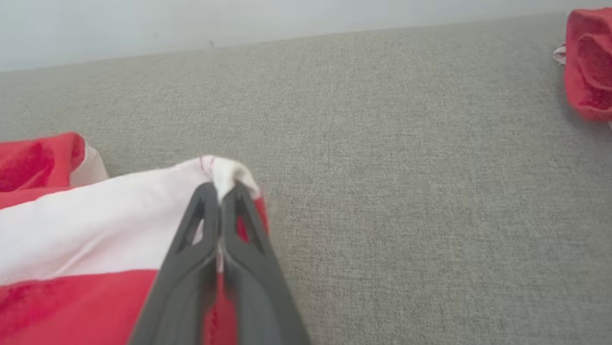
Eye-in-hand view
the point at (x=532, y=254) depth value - 0.171 m
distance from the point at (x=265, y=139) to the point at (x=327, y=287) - 0.081 m
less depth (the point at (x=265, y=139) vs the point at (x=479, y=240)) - The point at (x=479, y=240)
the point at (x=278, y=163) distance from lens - 0.193 m
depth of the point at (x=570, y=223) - 0.181 m
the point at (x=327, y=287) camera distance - 0.159 m
